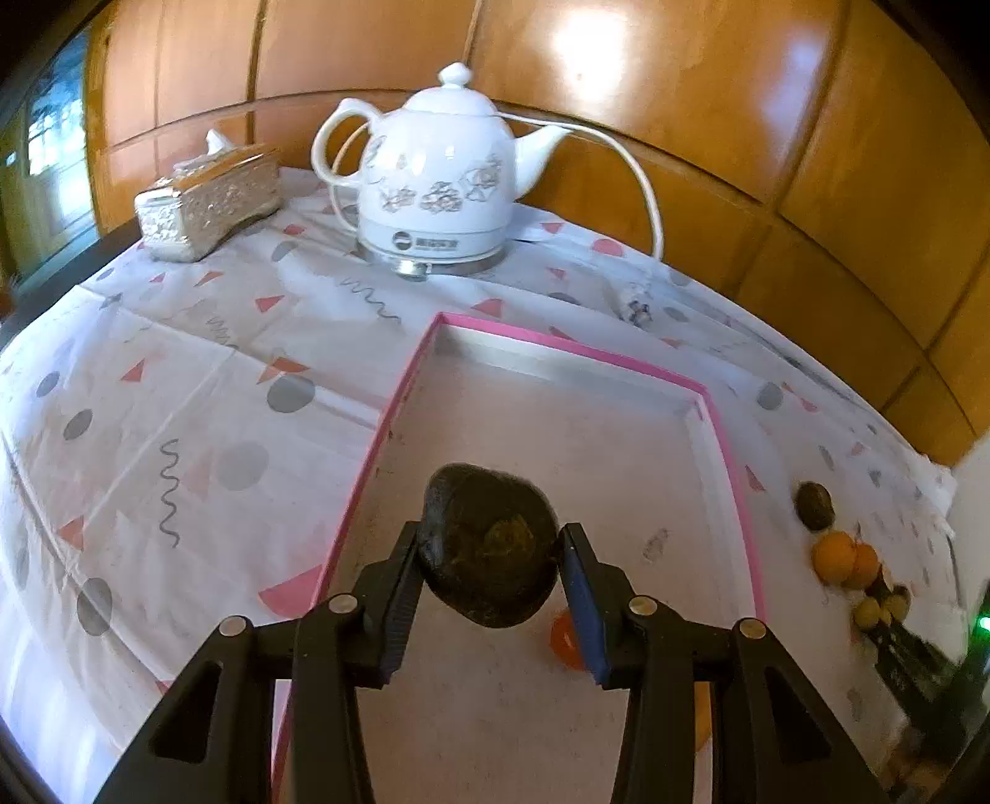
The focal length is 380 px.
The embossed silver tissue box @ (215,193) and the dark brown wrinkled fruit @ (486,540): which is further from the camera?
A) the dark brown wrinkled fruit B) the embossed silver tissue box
B

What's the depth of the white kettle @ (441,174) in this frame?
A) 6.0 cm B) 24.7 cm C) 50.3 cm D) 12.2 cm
B

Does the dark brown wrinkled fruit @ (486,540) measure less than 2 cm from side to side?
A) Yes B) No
B

